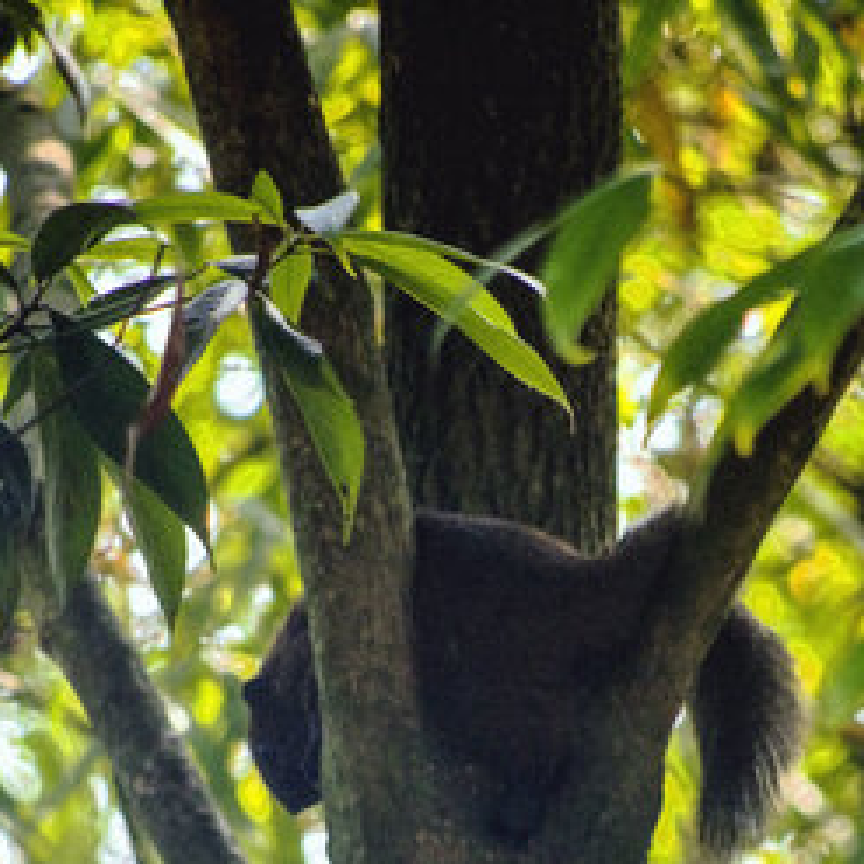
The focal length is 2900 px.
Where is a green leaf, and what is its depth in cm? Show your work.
Position in the image: (64, 477)
Edges: (47, 351), (78, 578)
Apparent size = sqrt((78 - 47)^2 + (578 - 351)^2) = 229 px
Physical size: about 9.5 cm
Depth = focal length * physical size / apparent size = 2900 * 9.5 / 229 = 120.3 cm
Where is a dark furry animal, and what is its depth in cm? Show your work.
Position in the image: (547, 673)
Edges: (274, 652), (799, 701)
Apparent size = sqrt((799 - 274)^2 + (701 - 652)^2) = 527 px
Physical size: about 27.6 cm
Depth = focal length * physical size / apparent size = 2900 * 27.6 / 527 = 151.9 cm
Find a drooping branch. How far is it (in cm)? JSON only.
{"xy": [131, 683], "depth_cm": 153.5}
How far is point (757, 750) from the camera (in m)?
1.729
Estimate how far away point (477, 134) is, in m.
1.471
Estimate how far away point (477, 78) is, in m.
1.468
